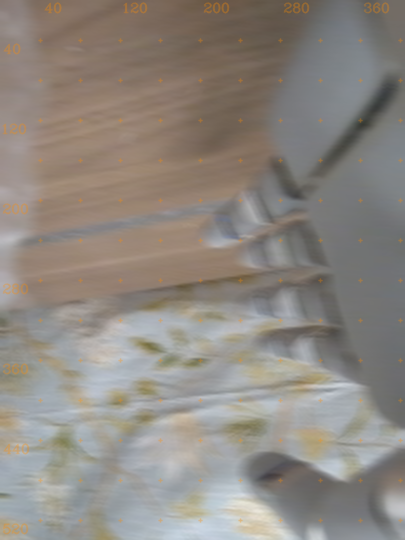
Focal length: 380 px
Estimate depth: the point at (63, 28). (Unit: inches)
5.9
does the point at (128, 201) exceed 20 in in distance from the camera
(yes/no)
No
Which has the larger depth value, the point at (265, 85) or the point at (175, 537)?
point at (175, 537)
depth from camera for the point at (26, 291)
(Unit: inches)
20.2
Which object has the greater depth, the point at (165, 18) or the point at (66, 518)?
point at (66, 518)
